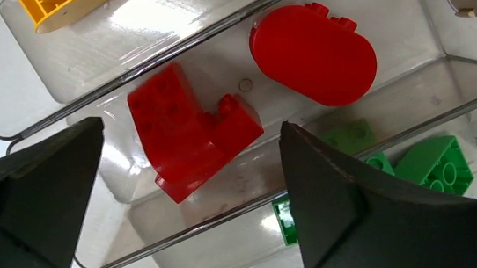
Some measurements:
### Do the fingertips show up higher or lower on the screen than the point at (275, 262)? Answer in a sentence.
The fingertips are higher in the picture.

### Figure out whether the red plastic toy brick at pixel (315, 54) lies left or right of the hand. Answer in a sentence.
Relative to my fingers, the red plastic toy brick at pixel (315, 54) is on my right.

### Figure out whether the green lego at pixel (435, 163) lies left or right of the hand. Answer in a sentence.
Relative to my fingers, the green lego at pixel (435, 163) is on my right.

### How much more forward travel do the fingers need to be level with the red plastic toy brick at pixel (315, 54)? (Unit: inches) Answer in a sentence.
For the fingertips to be even with the red plastic toy brick at pixel (315, 54), the arm must advance 1.5 in.

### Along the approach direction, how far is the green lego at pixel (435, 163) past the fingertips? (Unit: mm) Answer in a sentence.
Only counting the approach direction, the green lego at pixel (435, 163) is forward of the fingertip plane by 6 mm.

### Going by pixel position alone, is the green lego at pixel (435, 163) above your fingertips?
No.

